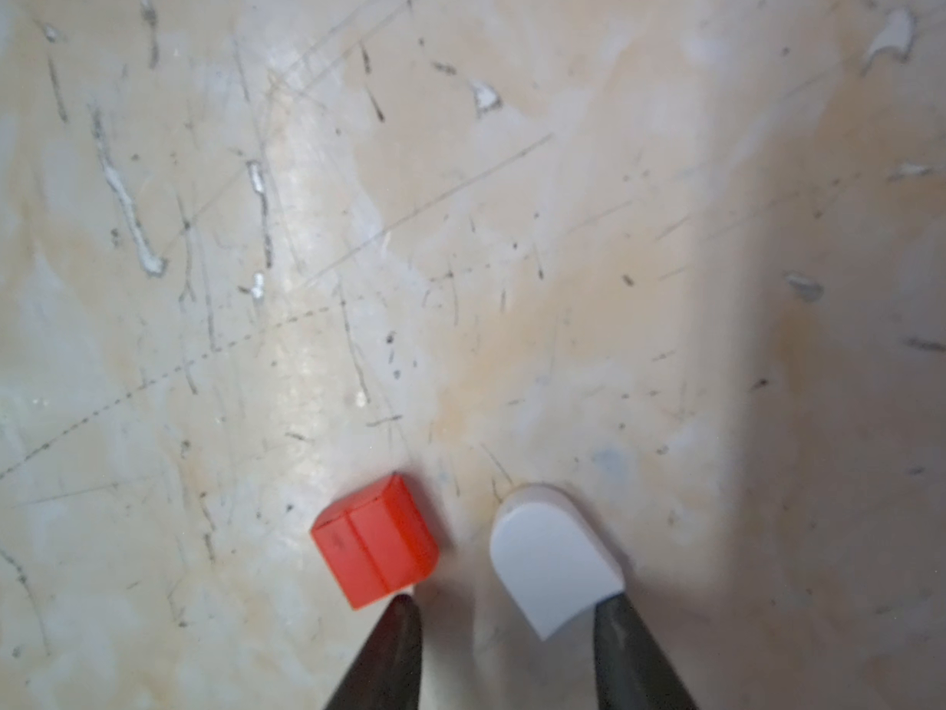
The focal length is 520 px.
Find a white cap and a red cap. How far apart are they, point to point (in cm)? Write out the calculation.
White cap: pixel (552, 555), depth ~ 9.2 cm
Red cap: pixel (374, 541), depth ~ 8.9 cm
Difference in the image plane ~ 3.1 cm
Depth difference = 9.2 - 8.9 = 0.3 cm
Total distance = sqrt(difference in the image plane**2 + depth difference**2) = sqrt(3.1**2 + 0.3**2) = 3.1 cm
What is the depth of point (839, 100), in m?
0.079
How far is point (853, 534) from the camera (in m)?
0.091
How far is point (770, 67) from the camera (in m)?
0.079
